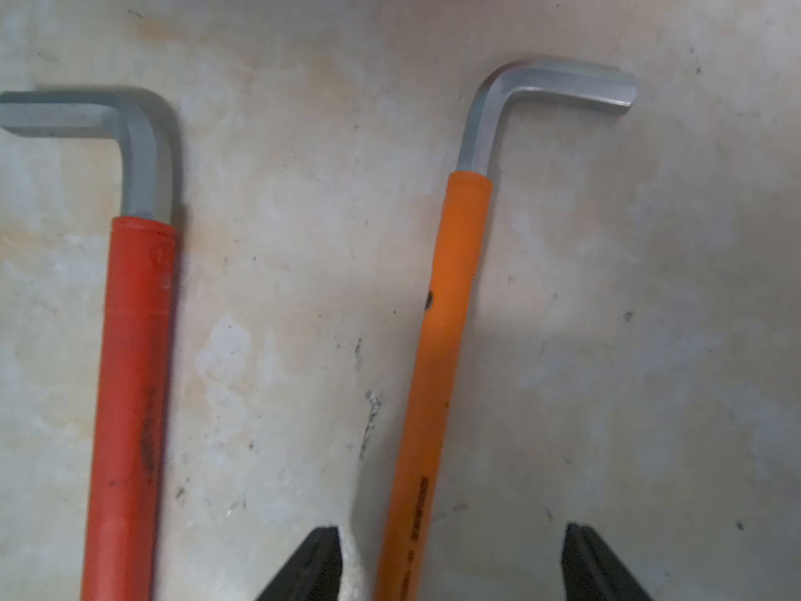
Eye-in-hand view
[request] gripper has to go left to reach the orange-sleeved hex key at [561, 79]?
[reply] No
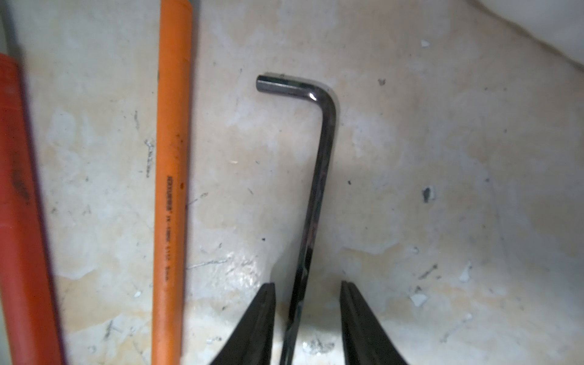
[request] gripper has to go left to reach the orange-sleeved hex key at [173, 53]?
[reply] Yes
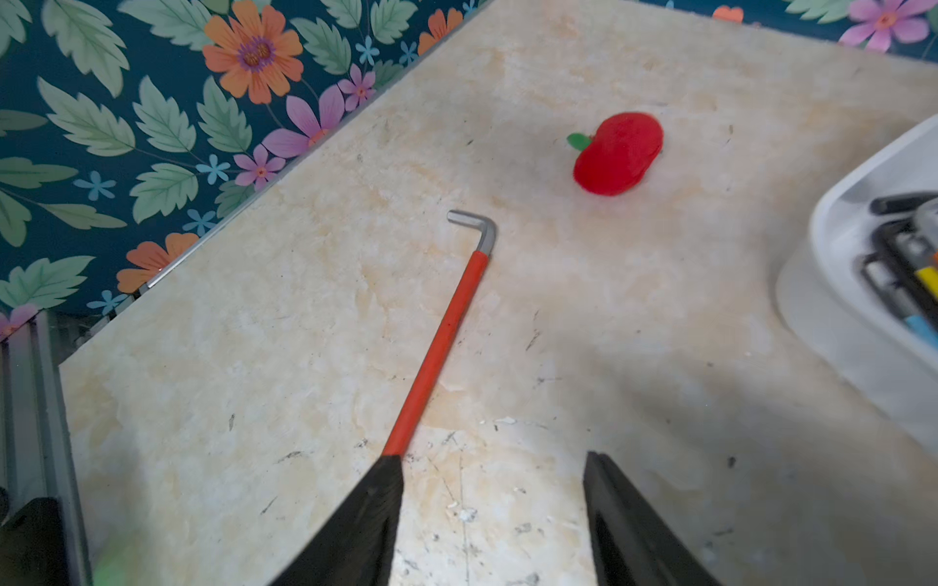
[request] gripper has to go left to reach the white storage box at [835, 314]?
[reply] No
